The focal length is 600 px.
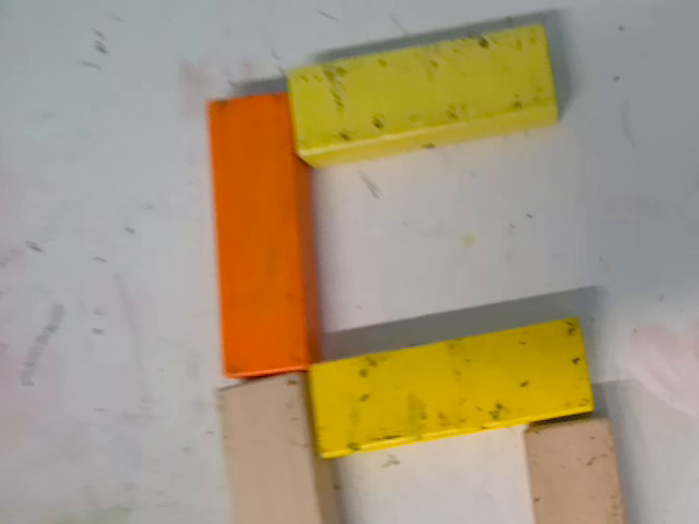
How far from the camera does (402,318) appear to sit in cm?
21.8

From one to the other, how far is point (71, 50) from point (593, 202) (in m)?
0.20

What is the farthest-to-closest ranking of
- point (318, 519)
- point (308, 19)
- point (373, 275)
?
point (308, 19), point (373, 275), point (318, 519)

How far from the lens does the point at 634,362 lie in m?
0.19

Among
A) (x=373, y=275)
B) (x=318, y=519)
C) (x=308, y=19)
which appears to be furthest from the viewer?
(x=308, y=19)

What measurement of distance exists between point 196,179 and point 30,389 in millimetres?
91

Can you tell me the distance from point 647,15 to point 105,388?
232 mm

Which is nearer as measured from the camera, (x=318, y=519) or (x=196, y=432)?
(x=318, y=519)

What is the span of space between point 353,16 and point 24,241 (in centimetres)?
14.3

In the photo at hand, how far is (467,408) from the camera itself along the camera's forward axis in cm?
19.2

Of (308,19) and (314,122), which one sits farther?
(308,19)

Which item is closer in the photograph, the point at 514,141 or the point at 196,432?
the point at 514,141

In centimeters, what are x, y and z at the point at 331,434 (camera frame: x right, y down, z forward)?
(-0.4, 5.3, 20.5)

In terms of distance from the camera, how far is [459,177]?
0.721 ft

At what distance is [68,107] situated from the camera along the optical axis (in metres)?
0.28

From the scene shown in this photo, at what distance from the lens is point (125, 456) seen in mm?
245

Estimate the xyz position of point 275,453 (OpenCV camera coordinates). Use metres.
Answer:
(-0.022, 0.059, 0.211)

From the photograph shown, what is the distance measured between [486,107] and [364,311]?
0.08 meters

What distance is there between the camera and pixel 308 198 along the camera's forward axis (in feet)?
0.77

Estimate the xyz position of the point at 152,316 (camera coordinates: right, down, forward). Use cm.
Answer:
(-6.5, 2.0, 25.0)

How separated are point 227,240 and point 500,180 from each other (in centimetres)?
9.4

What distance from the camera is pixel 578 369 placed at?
0.18 metres

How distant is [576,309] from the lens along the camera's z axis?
198 mm
